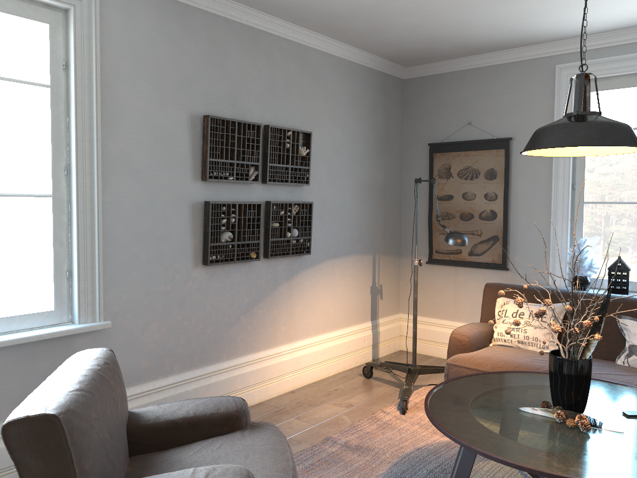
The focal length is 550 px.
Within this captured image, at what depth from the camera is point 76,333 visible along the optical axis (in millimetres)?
2874

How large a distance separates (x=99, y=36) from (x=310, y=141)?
5.71ft

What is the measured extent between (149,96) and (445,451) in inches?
105

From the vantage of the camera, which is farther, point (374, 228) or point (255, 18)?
point (374, 228)

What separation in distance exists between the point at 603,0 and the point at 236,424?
337cm

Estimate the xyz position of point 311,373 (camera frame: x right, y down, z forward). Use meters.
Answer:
(-0.06, 1.10, 4.40)

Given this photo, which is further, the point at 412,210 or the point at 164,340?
the point at 412,210

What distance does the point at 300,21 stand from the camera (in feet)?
13.0

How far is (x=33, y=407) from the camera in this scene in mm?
1701

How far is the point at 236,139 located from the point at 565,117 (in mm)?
2062

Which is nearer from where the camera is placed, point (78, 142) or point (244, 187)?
point (78, 142)

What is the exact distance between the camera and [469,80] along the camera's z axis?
4940 millimetres

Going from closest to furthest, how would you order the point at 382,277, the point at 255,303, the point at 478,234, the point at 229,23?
1. the point at 229,23
2. the point at 255,303
3. the point at 478,234
4. the point at 382,277

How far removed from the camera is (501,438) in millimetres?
2227

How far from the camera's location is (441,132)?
16.8 ft

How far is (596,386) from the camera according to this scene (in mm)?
2879

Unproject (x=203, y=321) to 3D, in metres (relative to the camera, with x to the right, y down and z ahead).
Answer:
(-0.75, 0.56, 3.60)

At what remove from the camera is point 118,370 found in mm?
2327

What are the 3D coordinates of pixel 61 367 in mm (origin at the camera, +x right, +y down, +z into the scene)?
(-1001, 514, 2147)

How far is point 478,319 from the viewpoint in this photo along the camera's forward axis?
4967 mm

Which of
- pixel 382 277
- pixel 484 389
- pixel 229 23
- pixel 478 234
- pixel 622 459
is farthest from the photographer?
pixel 382 277

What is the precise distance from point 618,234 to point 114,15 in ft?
12.6

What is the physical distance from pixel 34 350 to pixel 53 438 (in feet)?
4.23
